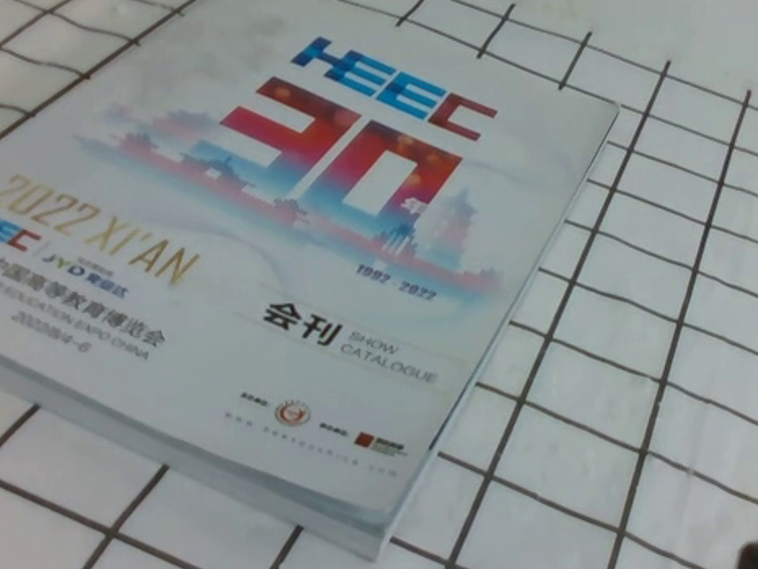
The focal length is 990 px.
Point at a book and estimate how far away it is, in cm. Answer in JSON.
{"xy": [255, 232], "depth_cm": 38.0}
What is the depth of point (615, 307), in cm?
40.8
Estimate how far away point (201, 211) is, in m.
0.383
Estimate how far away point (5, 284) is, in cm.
33.9
